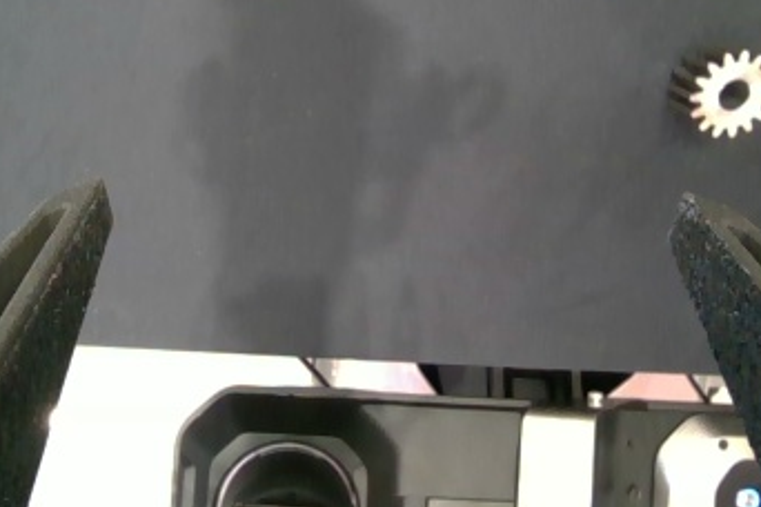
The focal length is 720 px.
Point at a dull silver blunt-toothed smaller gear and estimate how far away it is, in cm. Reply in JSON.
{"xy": [724, 85], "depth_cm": 35.2}
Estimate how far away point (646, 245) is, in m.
0.401
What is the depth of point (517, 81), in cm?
36.3
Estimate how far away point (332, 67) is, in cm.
35.9
